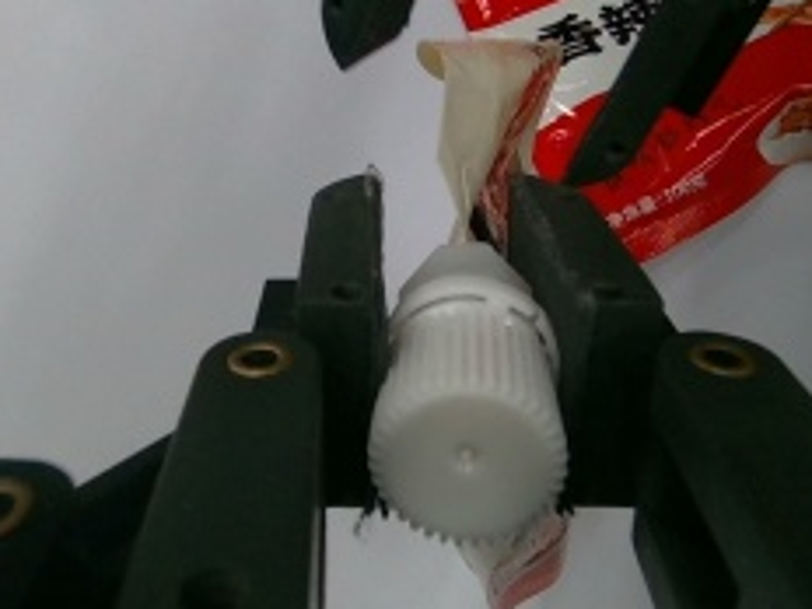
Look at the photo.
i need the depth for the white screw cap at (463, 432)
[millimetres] 73
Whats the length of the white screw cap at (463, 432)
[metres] 0.033
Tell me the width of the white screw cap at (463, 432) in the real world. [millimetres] 18
